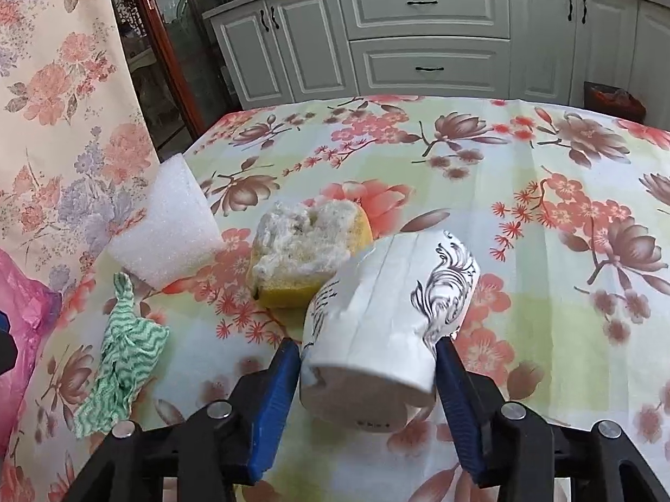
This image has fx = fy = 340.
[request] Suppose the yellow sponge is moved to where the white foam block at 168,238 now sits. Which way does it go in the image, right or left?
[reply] left
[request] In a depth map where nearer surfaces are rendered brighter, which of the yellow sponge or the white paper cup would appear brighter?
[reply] the white paper cup
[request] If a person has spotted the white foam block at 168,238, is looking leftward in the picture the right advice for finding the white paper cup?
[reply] no
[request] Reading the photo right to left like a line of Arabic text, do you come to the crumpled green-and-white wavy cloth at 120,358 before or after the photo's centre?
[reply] after
